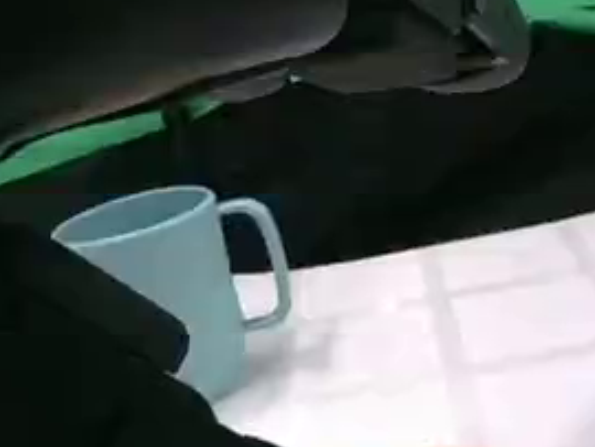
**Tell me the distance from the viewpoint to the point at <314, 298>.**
53.7 centimeters

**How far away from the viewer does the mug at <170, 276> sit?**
40.8 centimeters

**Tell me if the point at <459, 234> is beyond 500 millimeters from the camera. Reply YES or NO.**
YES

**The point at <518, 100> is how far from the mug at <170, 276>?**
43.9 centimeters

